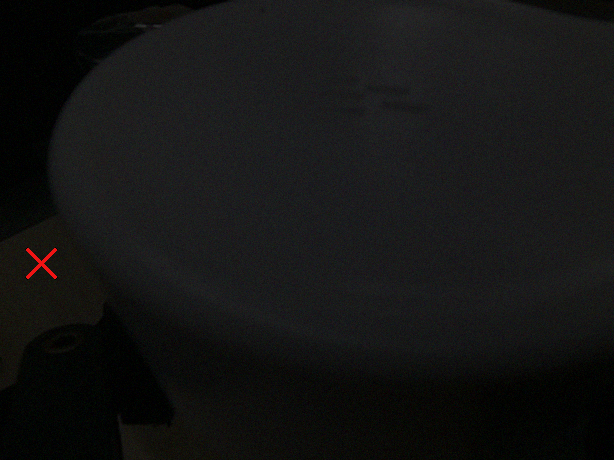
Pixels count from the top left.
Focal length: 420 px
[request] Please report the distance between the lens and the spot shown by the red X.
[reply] 462 millimeters
